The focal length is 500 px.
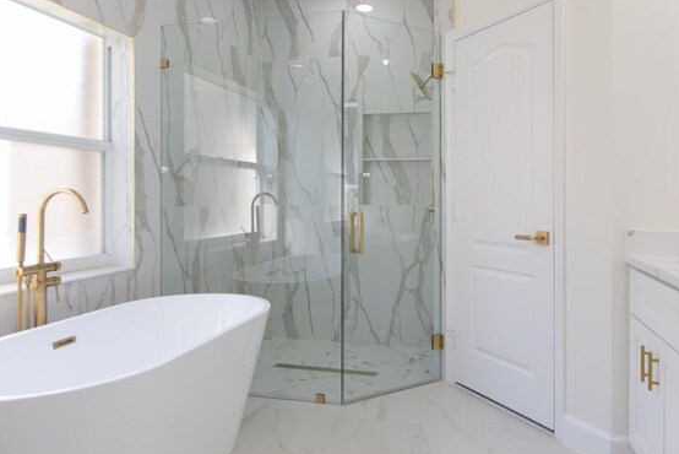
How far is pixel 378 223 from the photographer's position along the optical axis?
321 cm

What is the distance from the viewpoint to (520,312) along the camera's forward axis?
8.63 feet

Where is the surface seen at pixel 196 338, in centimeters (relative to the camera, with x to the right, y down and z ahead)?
(-72, 56, 253)

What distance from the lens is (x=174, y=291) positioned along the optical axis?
3.04 metres

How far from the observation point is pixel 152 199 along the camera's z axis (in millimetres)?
2937

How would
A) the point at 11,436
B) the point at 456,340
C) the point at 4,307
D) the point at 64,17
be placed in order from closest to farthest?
1. the point at 11,436
2. the point at 4,307
3. the point at 64,17
4. the point at 456,340

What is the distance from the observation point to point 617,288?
2.11m

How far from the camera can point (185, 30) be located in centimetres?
309

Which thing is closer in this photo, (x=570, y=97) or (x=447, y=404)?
(x=570, y=97)

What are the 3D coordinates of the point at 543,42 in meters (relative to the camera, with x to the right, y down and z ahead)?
(0.98, -0.89, 2.46)

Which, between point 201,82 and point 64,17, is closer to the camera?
point 64,17

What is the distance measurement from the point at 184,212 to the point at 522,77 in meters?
2.07

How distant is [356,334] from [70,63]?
2.22 metres

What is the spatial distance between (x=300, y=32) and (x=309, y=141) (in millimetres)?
767

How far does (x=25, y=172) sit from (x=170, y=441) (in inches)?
57.0

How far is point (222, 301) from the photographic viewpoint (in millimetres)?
2603

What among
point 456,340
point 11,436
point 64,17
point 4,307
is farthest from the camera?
point 456,340

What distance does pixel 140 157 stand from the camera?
2860 millimetres

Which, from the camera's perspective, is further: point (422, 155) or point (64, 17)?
point (422, 155)

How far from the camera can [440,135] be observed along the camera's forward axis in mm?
3164

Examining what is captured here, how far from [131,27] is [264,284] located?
5.49 ft

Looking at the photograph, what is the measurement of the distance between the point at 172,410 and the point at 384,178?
197 centimetres

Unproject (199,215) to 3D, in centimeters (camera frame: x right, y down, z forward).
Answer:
(-88, -7, 315)
